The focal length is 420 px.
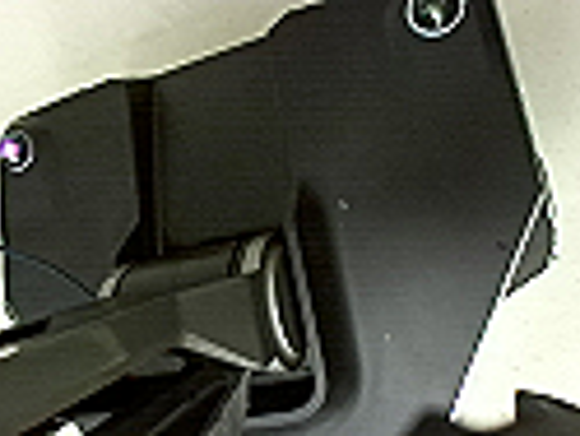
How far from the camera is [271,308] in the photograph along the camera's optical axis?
0.336 meters

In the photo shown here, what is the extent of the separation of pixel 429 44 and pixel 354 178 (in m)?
0.147

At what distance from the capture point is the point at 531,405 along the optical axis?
0.116 m

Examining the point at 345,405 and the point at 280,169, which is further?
the point at 280,169

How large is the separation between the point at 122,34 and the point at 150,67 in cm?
9.3

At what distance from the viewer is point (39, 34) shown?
2.984ft

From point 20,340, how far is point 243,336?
0.152 metres

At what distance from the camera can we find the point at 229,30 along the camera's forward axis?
0.769 metres

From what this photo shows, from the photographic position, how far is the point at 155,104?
1.816ft

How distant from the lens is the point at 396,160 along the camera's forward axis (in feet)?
1.300

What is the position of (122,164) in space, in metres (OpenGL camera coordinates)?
(-0.199, 0.064, -0.515)

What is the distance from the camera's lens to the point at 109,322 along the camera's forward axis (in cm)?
22.4

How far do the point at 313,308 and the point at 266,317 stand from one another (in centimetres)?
6.0

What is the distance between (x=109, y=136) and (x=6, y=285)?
24.1 cm

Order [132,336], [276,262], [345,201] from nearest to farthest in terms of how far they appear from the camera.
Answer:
[132,336], [276,262], [345,201]

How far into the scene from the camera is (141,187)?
0.511 m

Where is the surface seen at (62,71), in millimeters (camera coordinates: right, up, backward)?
(-469, 304, -895)

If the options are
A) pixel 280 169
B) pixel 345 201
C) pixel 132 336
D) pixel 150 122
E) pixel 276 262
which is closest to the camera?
pixel 132 336

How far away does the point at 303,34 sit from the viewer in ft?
1.433

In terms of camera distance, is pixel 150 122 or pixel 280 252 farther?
pixel 150 122

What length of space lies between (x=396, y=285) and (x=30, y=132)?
506 mm

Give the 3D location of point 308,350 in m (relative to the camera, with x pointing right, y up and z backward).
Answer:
(0.017, -0.119, -0.374)

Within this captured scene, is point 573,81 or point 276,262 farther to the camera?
point 573,81
